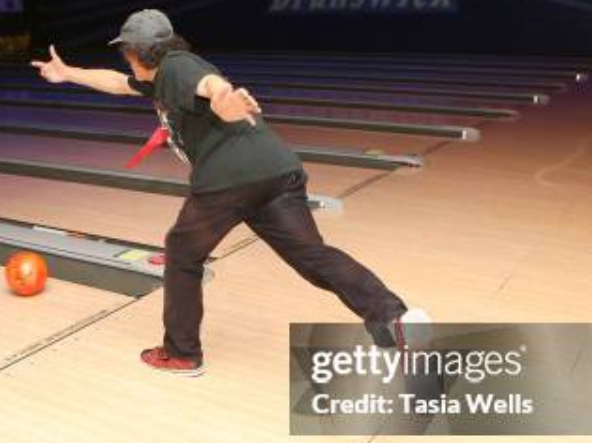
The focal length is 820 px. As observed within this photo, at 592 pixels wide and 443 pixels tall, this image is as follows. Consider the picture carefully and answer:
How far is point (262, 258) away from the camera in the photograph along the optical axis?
339cm

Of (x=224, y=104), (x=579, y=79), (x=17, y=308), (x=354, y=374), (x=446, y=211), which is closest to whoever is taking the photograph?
(x=224, y=104)

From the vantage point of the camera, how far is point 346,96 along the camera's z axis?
8125mm

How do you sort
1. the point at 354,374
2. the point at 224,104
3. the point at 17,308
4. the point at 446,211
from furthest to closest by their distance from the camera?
the point at 446,211
the point at 17,308
the point at 354,374
the point at 224,104

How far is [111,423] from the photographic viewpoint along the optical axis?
2.10 m

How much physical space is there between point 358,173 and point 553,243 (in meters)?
1.58

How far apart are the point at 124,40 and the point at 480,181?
2977mm

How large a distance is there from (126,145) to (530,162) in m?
2.76

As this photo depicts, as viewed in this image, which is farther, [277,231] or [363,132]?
[363,132]

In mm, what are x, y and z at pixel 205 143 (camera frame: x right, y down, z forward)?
(-235, -203, 2118)

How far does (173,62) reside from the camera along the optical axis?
2036 millimetres

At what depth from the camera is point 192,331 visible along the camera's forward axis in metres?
2.31

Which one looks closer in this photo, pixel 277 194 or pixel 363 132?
pixel 277 194

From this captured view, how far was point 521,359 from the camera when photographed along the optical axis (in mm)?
2482

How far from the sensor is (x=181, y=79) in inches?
79.1

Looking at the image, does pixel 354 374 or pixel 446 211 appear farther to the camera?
pixel 446 211

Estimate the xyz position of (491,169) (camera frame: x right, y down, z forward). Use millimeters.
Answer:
(1121, -297, 4964)

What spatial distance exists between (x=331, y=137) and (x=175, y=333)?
3883mm

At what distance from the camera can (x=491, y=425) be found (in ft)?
7.02

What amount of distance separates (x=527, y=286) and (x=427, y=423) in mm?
1075

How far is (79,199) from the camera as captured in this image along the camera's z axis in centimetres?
438

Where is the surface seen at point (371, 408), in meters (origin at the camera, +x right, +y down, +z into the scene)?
(0.20, 0.50, 2.21)

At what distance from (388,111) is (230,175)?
5.20m
